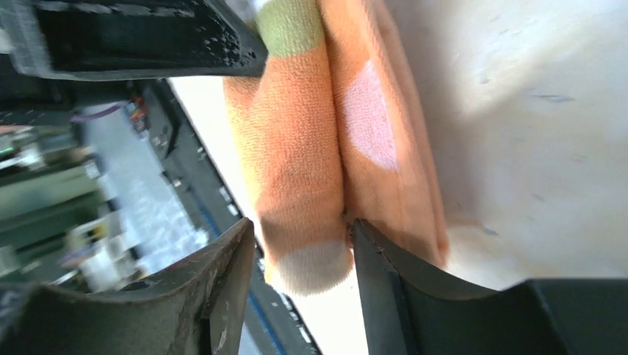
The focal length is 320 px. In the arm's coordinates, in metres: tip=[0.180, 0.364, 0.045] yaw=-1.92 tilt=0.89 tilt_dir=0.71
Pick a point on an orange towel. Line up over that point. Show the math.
Orange towel: at (326, 117)
Going straight down, the gripper lands at: (305, 223)
Gap right in the image ~ 0.000 m
Gap up in the image ~ 0.049 m
Image right, in the arm's axes = (cos(yaw), sin(yaw)) = (cos(-1.92), sin(-1.92)) = (-0.342, -0.940)
Image up, in the arm's axes = (-sin(yaw), cos(yaw)) = (0.940, -0.342)
Move = gap right * image right + gap up * image up = 0.000 * (-0.342, -0.940) + 0.049 * (0.940, -0.342) = (0.046, -0.017) m
Target = tip + move = (0.180, 0.364) + (0.046, -0.017) = (0.226, 0.347) m
Distance to move = sqrt(0.046**2 + (-0.017)**2) = 0.049 m
Lined up to begin with (within 0.02 m)? 0.049 >= 0.02, so no
